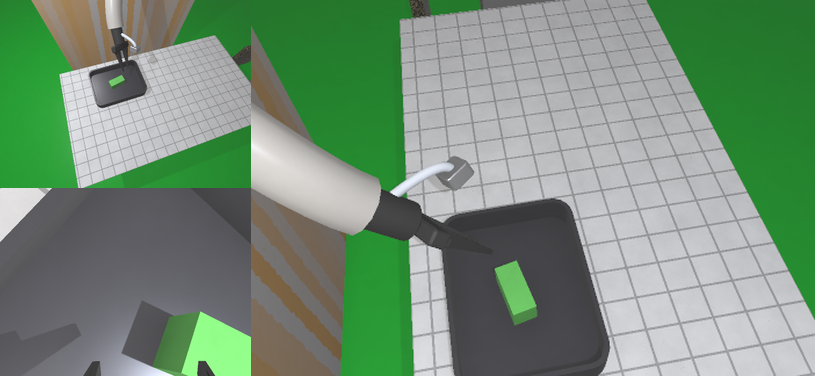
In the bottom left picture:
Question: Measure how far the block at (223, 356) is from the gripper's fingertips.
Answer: Close to 6 cm.

